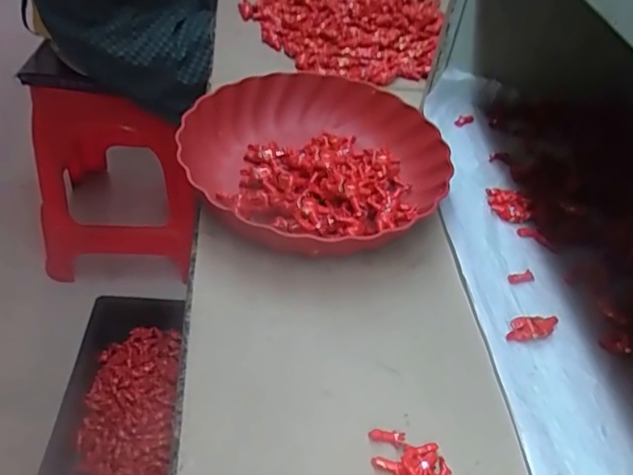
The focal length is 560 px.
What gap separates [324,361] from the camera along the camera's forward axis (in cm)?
41.2

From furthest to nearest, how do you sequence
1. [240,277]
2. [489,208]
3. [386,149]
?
[386,149] > [489,208] > [240,277]

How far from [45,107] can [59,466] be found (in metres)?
0.679

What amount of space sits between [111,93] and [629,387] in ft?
2.931

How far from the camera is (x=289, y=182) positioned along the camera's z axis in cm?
49.1

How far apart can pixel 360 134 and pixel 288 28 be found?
0.683 ft

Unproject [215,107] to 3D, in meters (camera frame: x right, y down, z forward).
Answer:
(-0.097, -0.126, 0.546)

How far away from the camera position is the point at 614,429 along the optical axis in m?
0.377

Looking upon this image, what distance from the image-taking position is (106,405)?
1074 mm

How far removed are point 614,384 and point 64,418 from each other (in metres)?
0.988

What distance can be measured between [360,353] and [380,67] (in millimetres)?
392

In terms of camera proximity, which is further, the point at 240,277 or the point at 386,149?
the point at 386,149

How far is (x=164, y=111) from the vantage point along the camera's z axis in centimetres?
102.6

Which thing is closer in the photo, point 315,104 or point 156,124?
point 315,104

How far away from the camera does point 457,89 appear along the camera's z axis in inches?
23.38

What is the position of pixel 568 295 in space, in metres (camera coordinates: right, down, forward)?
(0.203, 0.047, 0.455)

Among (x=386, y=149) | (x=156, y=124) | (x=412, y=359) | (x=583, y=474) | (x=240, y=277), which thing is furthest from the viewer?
(x=156, y=124)

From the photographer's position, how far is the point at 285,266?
0.465 meters

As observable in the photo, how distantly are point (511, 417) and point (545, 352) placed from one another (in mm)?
63

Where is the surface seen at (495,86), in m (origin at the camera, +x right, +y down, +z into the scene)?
(0.191, -0.161, 0.604)

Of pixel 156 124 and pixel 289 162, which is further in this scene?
pixel 156 124

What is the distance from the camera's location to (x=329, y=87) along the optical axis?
58.9 cm

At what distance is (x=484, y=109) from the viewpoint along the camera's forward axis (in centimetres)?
60.4
